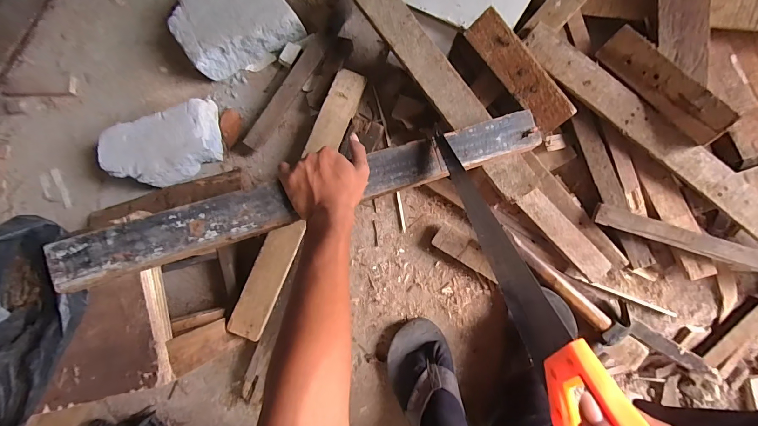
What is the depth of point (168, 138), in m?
0.633
